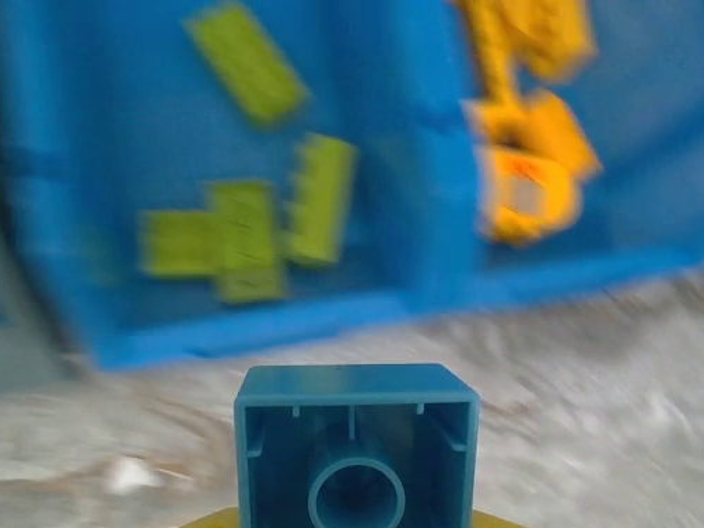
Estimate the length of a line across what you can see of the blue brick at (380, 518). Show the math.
Actual span ~ 3.1 cm
Edge pixels: (241, 518), (469, 518)
Span in pixels = 469 - 241 = 228 px
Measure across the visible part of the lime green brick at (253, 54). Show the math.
Actual span ~ 3.6 cm
Edge pixels: (221, 78), (273, 40)
Span in pixels = sqrt((273 - 221)**2 + (78 - 40)**2) = 64 px
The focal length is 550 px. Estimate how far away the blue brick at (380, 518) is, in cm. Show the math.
Depth = focal length * actual span / span in pixels = 550 * 3.1 / 228 = 7.5 cm
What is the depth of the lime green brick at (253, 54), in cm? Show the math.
Depth = focal length * actual span / span in pixels = 550 * 3.6 / 64 = 30.9 cm
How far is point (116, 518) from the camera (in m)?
0.274
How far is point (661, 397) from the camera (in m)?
0.328
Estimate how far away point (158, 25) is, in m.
0.308
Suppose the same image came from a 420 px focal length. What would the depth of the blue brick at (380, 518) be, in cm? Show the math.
Depth = focal length * actual span / span in pixels = 420 * 3.1 / 228 = 5.7 cm
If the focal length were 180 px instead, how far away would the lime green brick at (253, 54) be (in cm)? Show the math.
Depth = focal length * actual span / span in pixels = 180 * 3.6 / 64 = 10.1 cm
